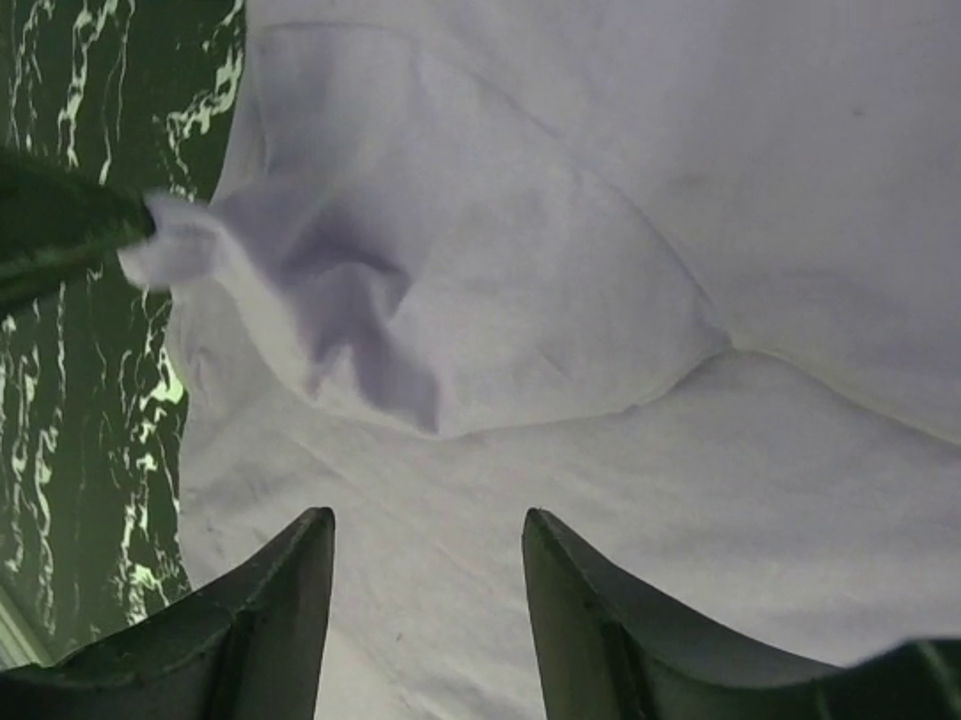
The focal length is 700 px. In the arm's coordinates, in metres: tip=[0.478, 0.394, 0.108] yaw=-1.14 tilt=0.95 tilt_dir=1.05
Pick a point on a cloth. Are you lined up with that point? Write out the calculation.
Cloth: pixel (492, 220)
Where the gripper would land if lowered straight down: (609, 461)
Offset right in the image ≈ -0.041 m
Offset up in the image ≈ 0.076 m
Image right, in the arm's axes = (cos(yaw), sin(yaw)) = (cos(-1.14), sin(-1.14)) = (0.418, -0.909)
Image up, in the arm's axes = (-sin(yaw), cos(yaw)) = (0.909, 0.418)
Move = offset right × image right + offset up × image up = -0.041 × (0.418, -0.909) + 0.076 × (0.909, 0.418) = (0.052, 0.069) m
Goal = tip + move = (0.478, 0.394) + (0.052, 0.069) = (0.530, 0.463) m
Distance to move = √(0.052² + 0.069²) = 0.086 m
Lined up (within 0.02 m)? 0.086 ≥ 0.02, so no
